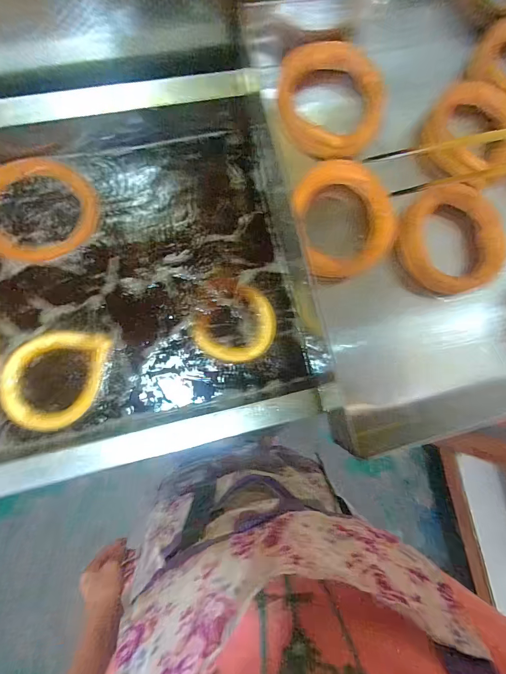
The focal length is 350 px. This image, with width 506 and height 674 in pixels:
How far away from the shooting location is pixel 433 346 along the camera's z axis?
0.618 m

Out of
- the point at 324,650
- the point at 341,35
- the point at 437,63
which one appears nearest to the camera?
the point at 324,650

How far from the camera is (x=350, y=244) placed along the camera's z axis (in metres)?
0.557

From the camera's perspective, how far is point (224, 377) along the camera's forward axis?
605 mm

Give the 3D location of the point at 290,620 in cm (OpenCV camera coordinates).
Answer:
(2.3, 17.2, 21.2)

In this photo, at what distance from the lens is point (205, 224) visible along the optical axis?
2.071ft

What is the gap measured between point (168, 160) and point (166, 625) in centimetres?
66.9

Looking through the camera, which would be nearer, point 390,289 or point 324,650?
point 324,650

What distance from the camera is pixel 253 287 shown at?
62.6cm

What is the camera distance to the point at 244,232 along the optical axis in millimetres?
633

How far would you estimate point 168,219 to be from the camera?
2.060 feet

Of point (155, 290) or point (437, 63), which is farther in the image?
point (437, 63)

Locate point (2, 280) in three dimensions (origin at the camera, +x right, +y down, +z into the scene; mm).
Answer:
(-416, -94, 579)

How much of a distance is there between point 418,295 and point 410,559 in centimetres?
43.3

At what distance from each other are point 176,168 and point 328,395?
49.9 cm

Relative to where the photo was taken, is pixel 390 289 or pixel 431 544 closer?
pixel 390 289

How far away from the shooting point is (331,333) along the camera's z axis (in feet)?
2.013

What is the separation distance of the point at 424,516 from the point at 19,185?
161.8 centimetres

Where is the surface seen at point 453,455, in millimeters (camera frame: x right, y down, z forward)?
(630, 372, 1096)

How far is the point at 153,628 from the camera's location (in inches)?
8.80

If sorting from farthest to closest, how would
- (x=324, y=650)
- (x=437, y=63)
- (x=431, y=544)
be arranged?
(x=431, y=544) → (x=437, y=63) → (x=324, y=650)

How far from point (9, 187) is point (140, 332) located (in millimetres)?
336

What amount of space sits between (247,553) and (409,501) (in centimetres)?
136.5
